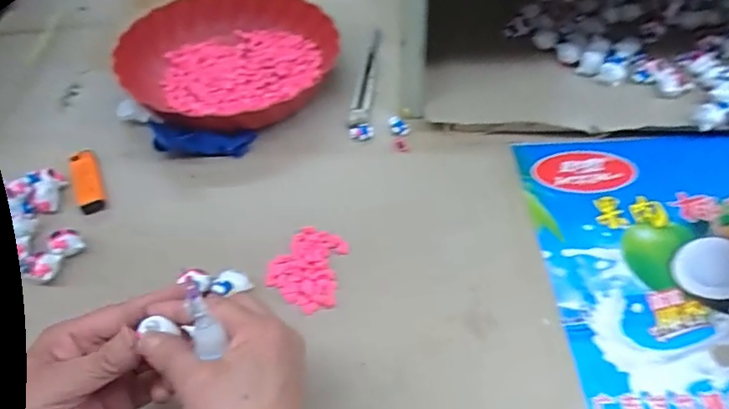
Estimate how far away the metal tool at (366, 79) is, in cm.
61.8
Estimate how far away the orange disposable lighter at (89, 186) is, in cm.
52.8
